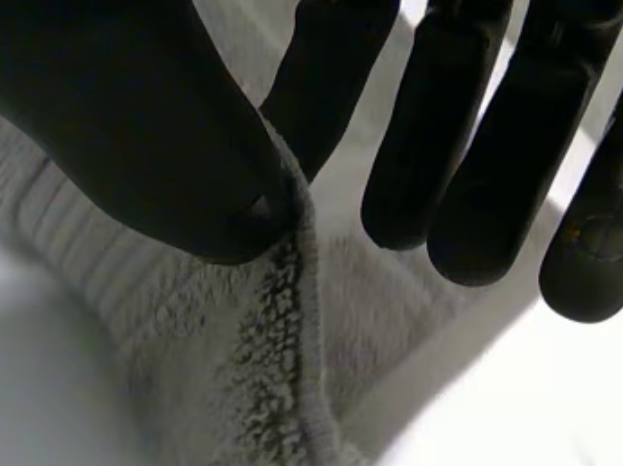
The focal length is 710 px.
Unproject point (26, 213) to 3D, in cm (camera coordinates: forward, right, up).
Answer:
(18.8, -7.2, 0.5)

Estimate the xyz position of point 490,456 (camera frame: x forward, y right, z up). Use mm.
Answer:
(246, 65, -81)

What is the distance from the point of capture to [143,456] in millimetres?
168

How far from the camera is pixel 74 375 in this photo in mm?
172

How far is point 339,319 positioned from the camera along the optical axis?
24.5cm

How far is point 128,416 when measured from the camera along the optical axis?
173 mm

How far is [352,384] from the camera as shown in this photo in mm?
229

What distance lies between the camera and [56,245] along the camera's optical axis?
186 mm

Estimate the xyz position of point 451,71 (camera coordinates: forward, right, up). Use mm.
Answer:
(136, 27, 30)

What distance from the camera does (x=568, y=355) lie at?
331mm

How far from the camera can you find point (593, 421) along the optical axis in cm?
30.5

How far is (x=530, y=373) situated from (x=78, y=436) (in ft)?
0.661

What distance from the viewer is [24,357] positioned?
167mm
